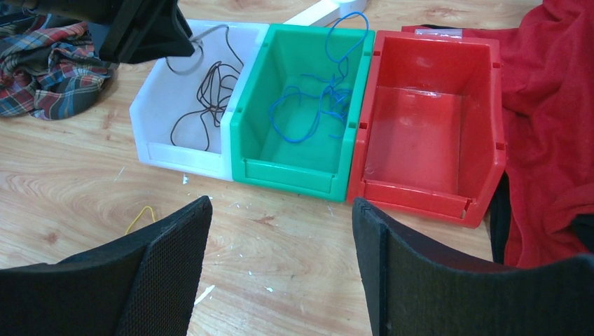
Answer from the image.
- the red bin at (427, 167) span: 18.1 centimetres
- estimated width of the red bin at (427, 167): 11.9 centimetres
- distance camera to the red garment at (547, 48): 30.7 centimetres
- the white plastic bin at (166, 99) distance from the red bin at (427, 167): 31.2 centimetres
